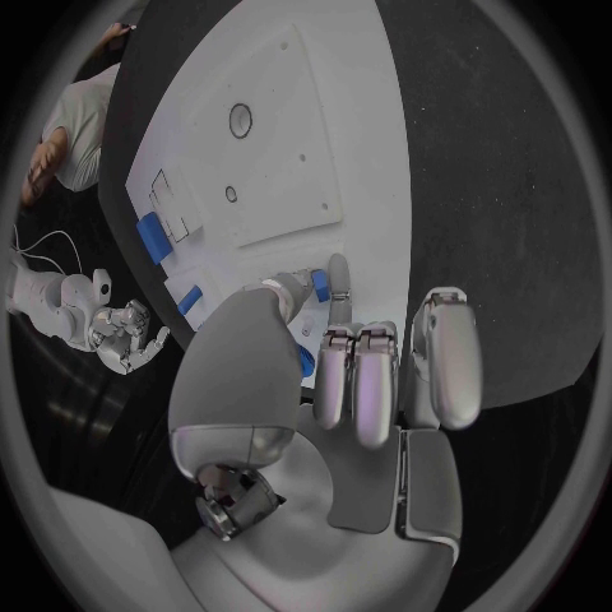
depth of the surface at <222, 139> 103mm.
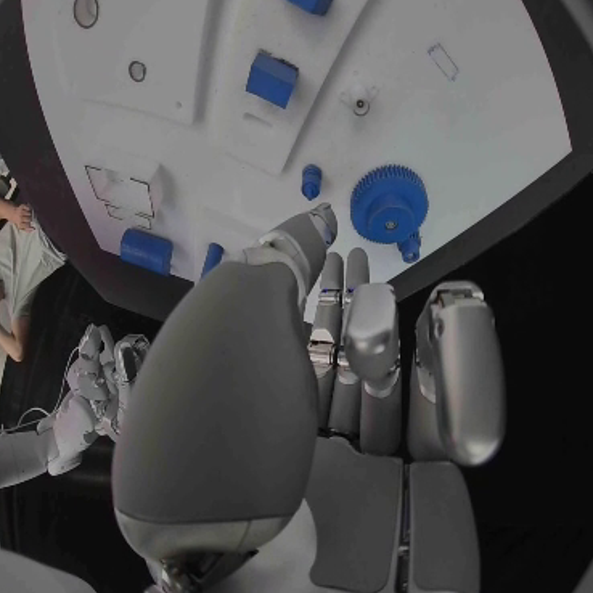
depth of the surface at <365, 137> 119mm.
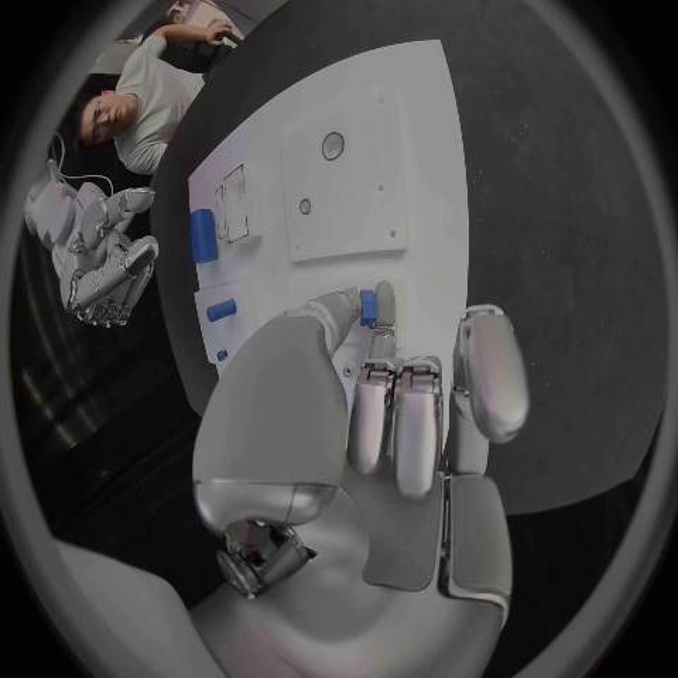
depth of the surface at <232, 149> 177mm.
